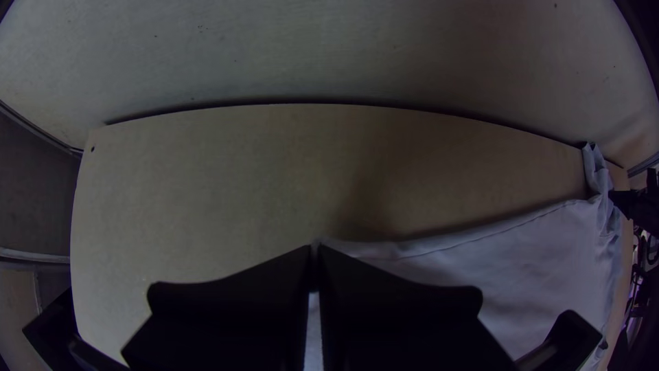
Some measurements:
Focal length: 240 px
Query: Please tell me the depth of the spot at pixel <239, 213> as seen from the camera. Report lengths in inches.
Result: about 6.4 inches
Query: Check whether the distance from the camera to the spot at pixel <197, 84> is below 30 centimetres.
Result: yes
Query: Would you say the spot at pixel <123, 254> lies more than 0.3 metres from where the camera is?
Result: no
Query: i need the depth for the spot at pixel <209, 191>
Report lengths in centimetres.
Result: about 16.7 centimetres
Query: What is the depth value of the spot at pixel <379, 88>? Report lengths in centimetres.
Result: about 19.1 centimetres
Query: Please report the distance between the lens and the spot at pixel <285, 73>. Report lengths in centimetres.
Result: about 17.7 centimetres
